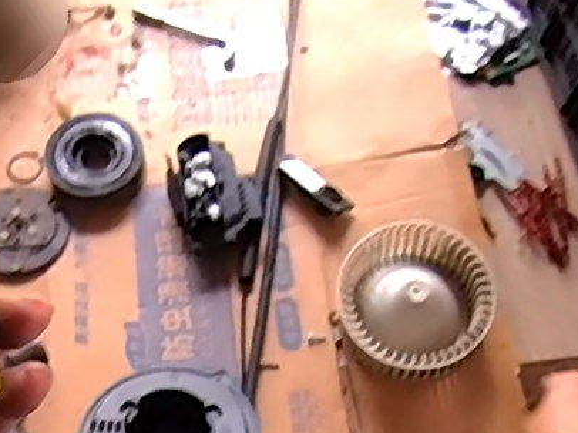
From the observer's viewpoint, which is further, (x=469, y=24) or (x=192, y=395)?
(x=469, y=24)

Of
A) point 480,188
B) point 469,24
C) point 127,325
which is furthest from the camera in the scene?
point 469,24

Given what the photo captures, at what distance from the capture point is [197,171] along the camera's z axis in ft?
2.734

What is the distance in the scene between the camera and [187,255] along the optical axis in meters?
0.858

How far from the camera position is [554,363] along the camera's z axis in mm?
813

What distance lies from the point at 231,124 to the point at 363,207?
0.612ft

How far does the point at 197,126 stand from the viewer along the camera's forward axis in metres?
0.937

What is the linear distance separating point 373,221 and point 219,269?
0.173 meters

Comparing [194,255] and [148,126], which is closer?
[194,255]

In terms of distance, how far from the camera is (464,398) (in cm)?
79.2

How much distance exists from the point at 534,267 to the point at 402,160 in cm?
18.5

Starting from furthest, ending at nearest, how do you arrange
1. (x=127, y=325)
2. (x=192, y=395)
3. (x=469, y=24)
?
1. (x=469, y=24)
2. (x=127, y=325)
3. (x=192, y=395)

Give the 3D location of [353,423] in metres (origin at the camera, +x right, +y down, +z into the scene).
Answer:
(0.062, 0.199, 0.768)

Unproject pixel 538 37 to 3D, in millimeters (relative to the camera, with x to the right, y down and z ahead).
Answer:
(313, -224, 1027)

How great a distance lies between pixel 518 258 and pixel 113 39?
1.802 ft

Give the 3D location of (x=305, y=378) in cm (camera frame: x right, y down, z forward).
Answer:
(1.6, 15.9, 78.8)

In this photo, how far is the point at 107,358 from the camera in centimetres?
79.6

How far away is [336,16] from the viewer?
99.9 centimetres

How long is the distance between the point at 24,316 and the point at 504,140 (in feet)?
2.680

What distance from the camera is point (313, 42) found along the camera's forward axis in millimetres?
987

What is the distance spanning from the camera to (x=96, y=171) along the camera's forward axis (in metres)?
0.866

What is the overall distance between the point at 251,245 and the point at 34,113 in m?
0.320

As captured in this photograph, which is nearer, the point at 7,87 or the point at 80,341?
the point at 80,341
